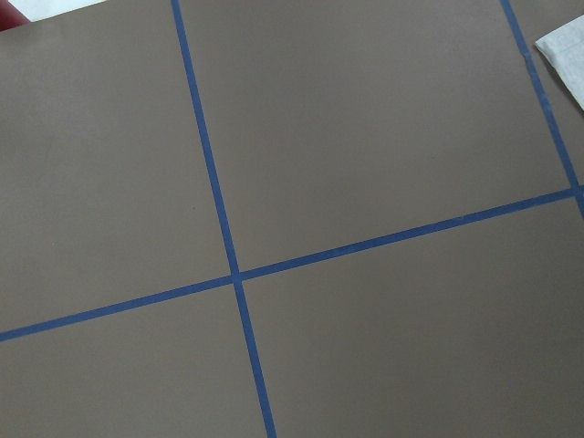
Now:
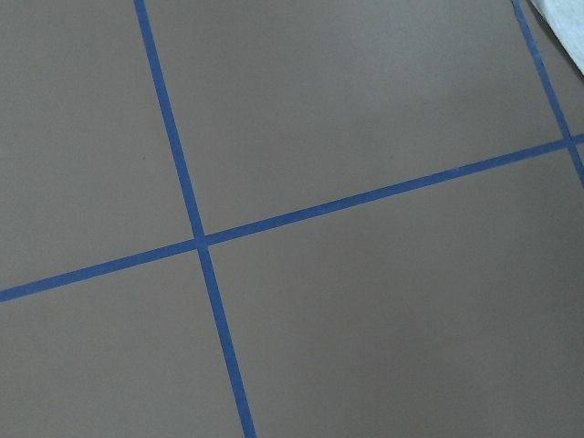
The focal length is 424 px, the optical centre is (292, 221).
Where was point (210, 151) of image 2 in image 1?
[246, 200]
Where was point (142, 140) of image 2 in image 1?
[190, 190]
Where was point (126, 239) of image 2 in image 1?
[176, 273]
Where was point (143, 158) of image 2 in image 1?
[191, 205]
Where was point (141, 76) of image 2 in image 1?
[190, 134]
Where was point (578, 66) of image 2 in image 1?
out of view
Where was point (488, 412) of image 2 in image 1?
out of view
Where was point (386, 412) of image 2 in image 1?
out of view
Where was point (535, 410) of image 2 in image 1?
out of view
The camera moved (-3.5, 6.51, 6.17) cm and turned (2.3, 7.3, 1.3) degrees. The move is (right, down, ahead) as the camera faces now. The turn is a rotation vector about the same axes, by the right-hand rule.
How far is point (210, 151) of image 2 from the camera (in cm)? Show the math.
In image 1: (246, 200)
Lens distortion: small
Corrected for the turn = (246, 200) rotated by (-2.3, -7.3, -1.3) degrees = (190, 218)
Disparity in y = 218 - 151 = 67 px
Pixels from centre = 218 - 221 = -3 px
Depth = (focal length * move down - pixels from centre * move ahead) / disparity = (424 * 6.51 - (-3) * 6.17) / 67 = (2760.24 - (-18.51)) / 67 = 2778.75 / 67 = 41.5 cm
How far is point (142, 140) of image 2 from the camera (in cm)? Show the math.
In image 1: (190, 190)
Lens distortion: small
Corrected for the turn = (190, 190) rotated by (-2.3, -7.3, -1.3) degrees = (130, 209)
Disparity in y = 209 - 140 = 69 px
Pixels from centre = 209 - 221 = -12 px
Depth = (focal length * move down - pixels from centre * move ahead) / disparity = (424 * 6.51 - (-12) * 6.17) / 69 = (2760.24 - (-74.04)) / 69 = 2834.28 / 69 = 41.1 cm
